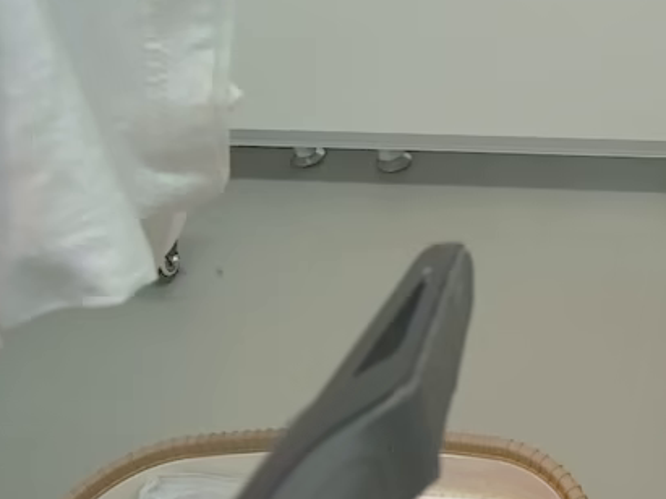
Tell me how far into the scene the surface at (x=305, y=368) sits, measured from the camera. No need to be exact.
0.77m
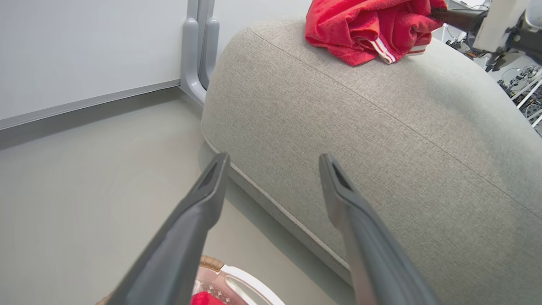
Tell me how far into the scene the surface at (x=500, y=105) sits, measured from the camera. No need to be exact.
0.33m
